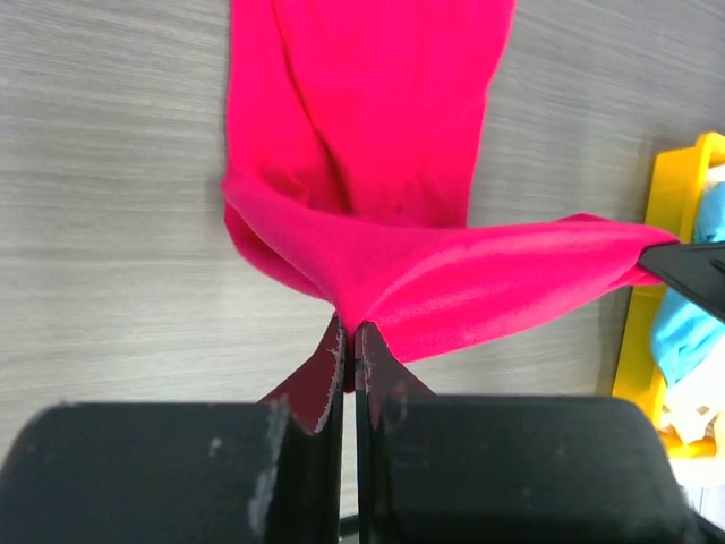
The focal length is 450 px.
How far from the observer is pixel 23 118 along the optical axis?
259 mm

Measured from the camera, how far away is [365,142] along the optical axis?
1.138ft

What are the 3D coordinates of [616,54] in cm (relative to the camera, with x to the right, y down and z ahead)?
(28.0, -24.2, 48.6)

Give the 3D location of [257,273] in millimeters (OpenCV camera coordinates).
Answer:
(-79, -1, 333)

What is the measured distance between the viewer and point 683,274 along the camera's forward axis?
259 mm

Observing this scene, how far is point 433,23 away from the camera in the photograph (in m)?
0.366

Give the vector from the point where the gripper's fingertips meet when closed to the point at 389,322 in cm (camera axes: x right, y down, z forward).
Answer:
(1.4, 0.2, 3.4)

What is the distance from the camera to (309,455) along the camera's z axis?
1.81 inches

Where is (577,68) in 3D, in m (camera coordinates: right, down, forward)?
(0.223, -0.215, 0.460)

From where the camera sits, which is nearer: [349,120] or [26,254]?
[26,254]

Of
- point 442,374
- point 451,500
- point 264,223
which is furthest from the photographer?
point 442,374

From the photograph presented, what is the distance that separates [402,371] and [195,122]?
26.9cm

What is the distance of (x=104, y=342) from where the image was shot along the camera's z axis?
0.292 meters

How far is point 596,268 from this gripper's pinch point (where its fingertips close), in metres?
0.172

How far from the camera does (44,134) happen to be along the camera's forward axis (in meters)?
0.265

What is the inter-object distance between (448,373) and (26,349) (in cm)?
33.1

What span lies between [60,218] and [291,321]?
16.8 centimetres

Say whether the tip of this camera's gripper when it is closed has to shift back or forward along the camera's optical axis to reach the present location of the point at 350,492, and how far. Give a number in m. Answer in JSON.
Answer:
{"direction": "back", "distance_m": 0.056}

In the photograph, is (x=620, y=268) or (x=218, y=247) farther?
(x=218, y=247)

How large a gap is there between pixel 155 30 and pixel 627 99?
48.8cm

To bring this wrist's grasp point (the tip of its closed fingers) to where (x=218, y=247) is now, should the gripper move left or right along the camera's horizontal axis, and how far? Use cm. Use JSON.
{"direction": "left", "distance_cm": 10.1}

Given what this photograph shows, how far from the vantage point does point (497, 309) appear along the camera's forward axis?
8.75 inches

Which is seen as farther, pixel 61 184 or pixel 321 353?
pixel 61 184

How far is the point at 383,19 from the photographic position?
0.345m

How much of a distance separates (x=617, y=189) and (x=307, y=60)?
1.281 ft

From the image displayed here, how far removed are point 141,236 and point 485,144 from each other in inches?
12.02

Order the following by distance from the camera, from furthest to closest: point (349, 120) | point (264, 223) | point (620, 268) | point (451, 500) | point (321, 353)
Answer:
1. point (349, 120)
2. point (620, 268)
3. point (264, 223)
4. point (321, 353)
5. point (451, 500)
